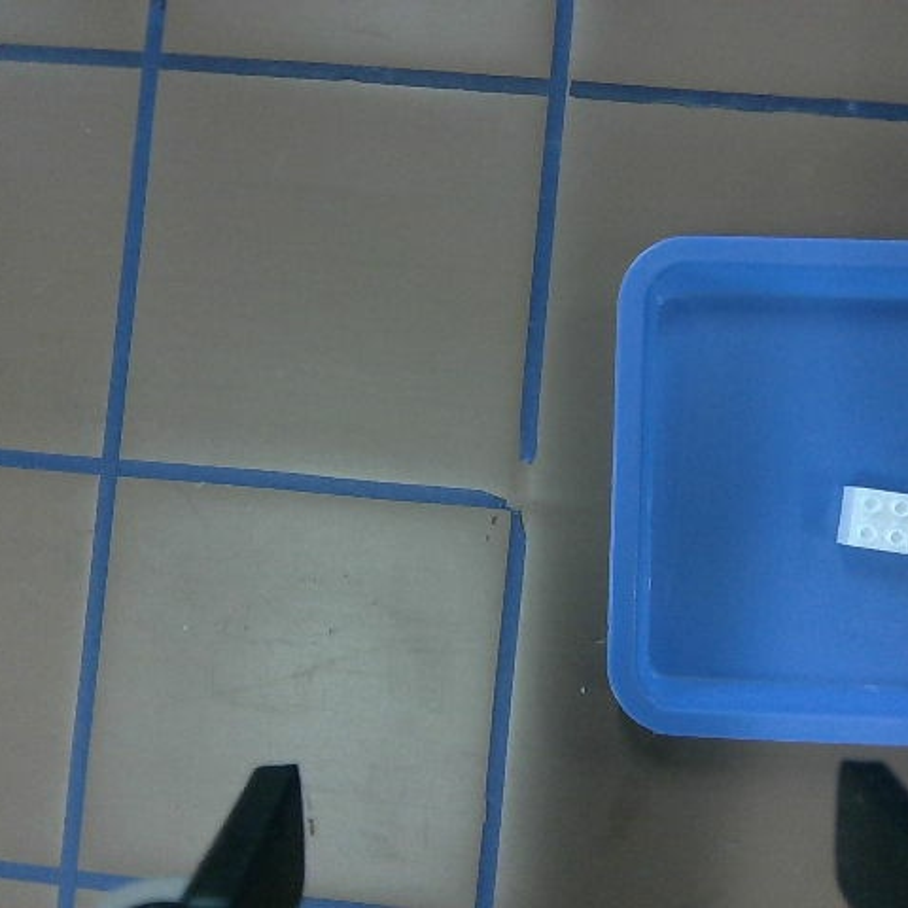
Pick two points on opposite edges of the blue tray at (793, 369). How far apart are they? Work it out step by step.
Actual size ≈ 26.2 cm
Edges: (856, 740), (869, 243)
Apparent size = √((869 - 856)² + (740 - 243)²) = 497 px
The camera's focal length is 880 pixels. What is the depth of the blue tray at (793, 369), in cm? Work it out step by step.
Depth = focal length · actual size / apparent size = 880 · 26.2 / 497 = 46.4 cm
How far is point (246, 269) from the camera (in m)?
0.51
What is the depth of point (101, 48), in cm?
52.1
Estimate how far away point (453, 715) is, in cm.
49.9
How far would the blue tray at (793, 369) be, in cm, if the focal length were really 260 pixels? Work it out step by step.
Depth = focal length · actual size / apparent size = 260 · 26.2 / 497 = 13.7 cm
